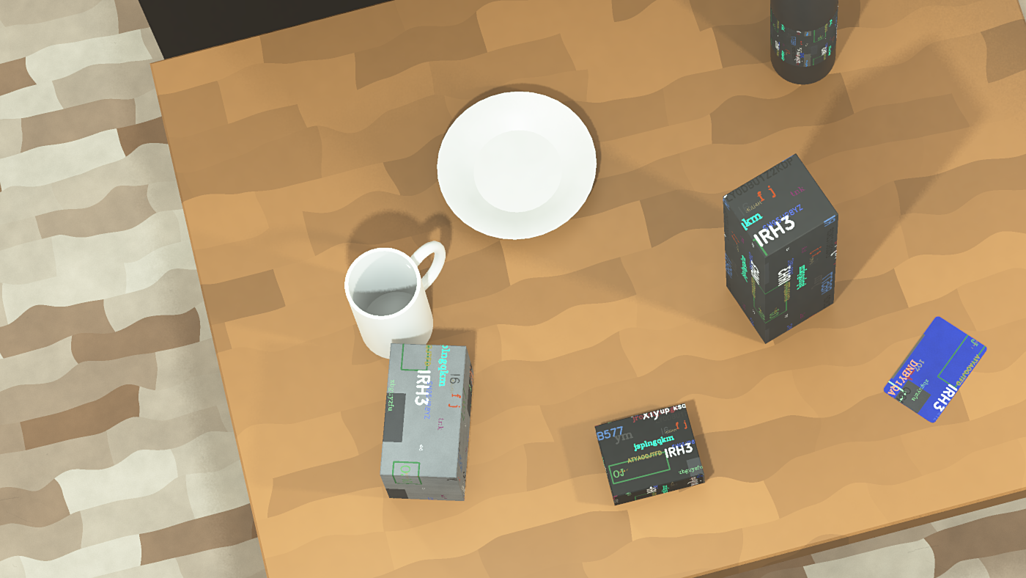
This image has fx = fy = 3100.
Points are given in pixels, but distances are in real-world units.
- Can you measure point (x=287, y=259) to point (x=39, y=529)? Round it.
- Approximately 3 ft.
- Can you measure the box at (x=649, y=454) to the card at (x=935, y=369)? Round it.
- Approximately 1 ft.
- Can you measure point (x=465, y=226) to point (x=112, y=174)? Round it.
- Approximately 3 ft.
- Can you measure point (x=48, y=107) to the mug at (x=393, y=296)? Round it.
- Approximately 3 ft.
